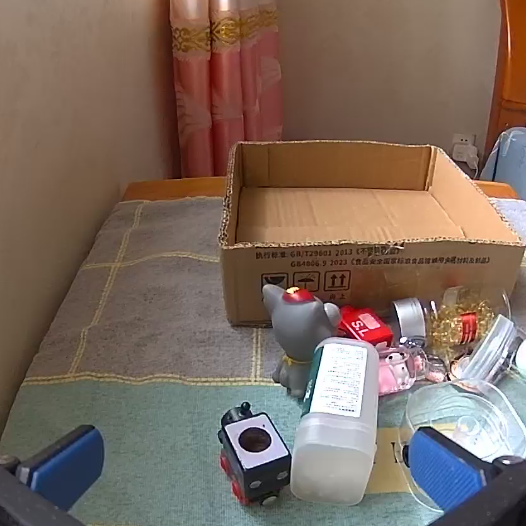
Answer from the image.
1. As seen in the frame, should the grey cat figurine be carried up or down to reach the white container @ (x=334, y=440)?
down
2. width of the white container @ (x=334, y=440) more than 2 inches? Return a boolean.
false
3. With the grey cat figurine as the destination, does the cardboard box @ (x=348, y=221) travel closer to the camera or farther from the camera?
closer
4. To put the grey cat figurine at the cardboard box @ (x=348, y=221), which way in the frame must it move? Answer with up or down.
up
5. For the white container @ (x=334, y=440) to reach the cardboard box @ (x=348, y=221), which depth direction relative to the camera is needed: farther or closer?
farther
6. Must the cardboard box @ (x=348, y=221) go left or right to be in the horizontal centre of the picture?
left
